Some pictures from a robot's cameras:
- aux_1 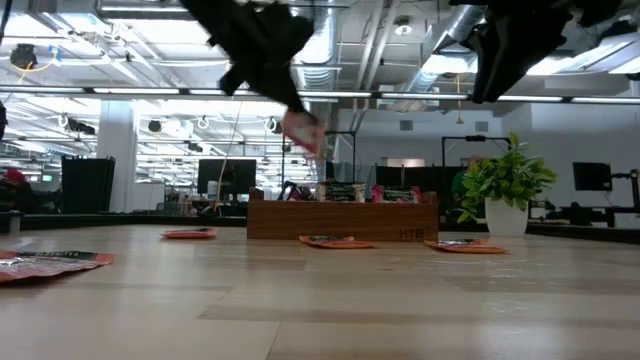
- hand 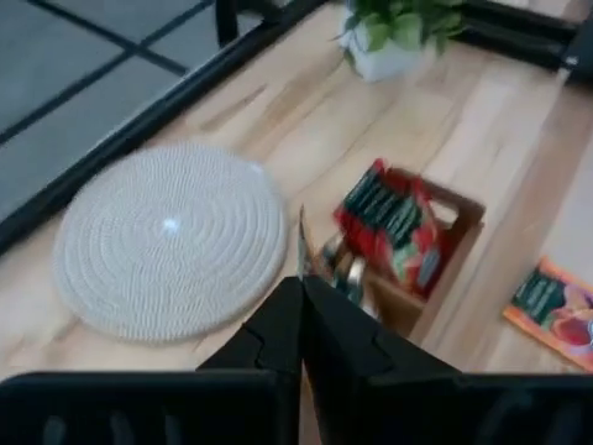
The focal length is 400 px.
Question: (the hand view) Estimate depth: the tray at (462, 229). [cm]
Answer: 29.4 cm

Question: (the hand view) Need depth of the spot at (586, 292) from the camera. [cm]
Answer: 30.9 cm

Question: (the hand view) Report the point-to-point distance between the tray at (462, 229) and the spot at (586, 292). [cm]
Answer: 10.7 cm

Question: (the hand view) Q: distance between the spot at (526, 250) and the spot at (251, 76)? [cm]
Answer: 33.2 cm

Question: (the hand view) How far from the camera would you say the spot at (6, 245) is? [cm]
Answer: 32.0 cm

